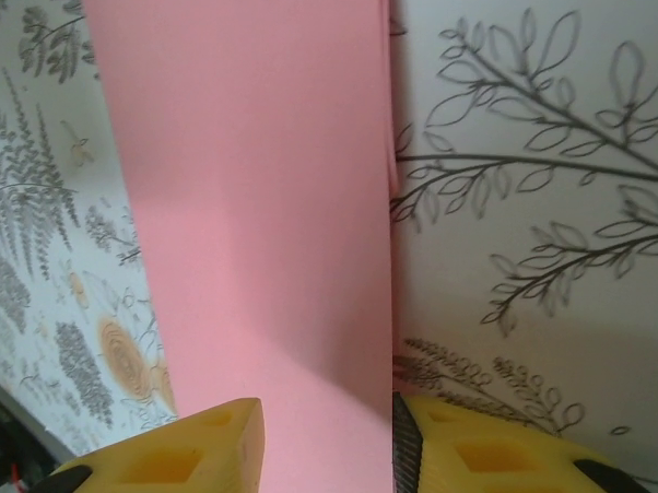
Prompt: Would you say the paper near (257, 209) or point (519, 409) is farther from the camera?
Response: Between the paper near (257, 209) and point (519, 409), the object deeper in the scene is the paper near (257, 209).

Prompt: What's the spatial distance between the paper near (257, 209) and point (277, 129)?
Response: The straight-line distance between the paper near (257, 209) and point (277, 129) is 0.8 inches.

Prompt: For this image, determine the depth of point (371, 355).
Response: The distance from the camera to point (371, 355) is 3.8 inches.

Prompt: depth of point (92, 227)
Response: The z-distance from the camera to point (92, 227) is 6.6 inches.

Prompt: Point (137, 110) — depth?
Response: The camera's distance to point (137, 110) comes out to 5.0 inches.

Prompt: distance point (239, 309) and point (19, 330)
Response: As the crow flies, point (239, 309) to point (19, 330) is 9.6 inches.

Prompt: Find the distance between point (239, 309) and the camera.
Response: Looking through the camera, point (239, 309) is about 4.8 inches away.

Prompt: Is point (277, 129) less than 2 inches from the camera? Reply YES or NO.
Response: NO

